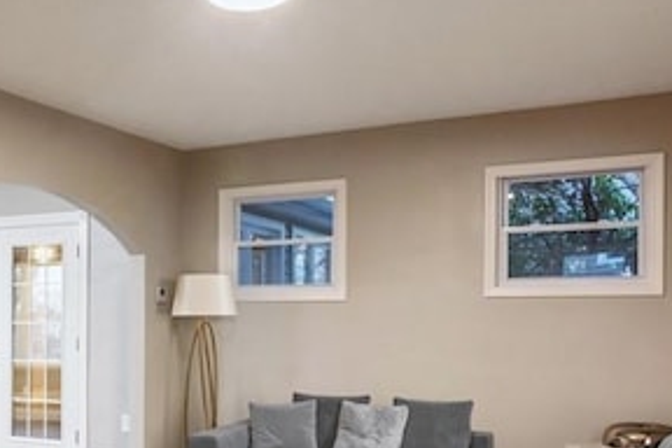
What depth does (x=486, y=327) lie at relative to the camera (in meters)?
5.33

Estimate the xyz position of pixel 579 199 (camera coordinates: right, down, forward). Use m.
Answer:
(1.53, -0.13, 5.34)

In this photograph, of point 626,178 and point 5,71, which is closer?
point 5,71

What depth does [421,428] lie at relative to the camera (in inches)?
194

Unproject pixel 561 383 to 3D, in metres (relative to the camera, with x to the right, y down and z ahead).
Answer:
(1.40, 1.02, 5.13)

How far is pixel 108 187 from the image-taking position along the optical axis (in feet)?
17.8

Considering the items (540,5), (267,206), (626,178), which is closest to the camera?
(540,5)

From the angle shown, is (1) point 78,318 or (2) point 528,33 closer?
(2) point 528,33

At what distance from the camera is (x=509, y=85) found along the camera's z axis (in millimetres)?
4784

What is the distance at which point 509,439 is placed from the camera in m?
5.20

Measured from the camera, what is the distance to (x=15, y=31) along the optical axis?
3.63 meters

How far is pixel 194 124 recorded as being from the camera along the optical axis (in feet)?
18.1

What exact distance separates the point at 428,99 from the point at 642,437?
230 centimetres

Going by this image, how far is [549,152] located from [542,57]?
1.14 metres

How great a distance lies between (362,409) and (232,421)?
141 cm

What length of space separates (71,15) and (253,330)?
10.1 ft

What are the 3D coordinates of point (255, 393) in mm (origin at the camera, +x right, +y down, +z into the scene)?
(-611, 1281, 5910)

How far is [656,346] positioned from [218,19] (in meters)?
3.24

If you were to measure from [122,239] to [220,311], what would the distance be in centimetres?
88

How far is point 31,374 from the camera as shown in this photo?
6908 millimetres

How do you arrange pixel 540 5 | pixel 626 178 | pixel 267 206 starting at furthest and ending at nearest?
pixel 267 206 → pixel 626 178 → pixel 540 5

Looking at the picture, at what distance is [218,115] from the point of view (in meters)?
5.29

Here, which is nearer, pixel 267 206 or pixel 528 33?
pixel 528 33
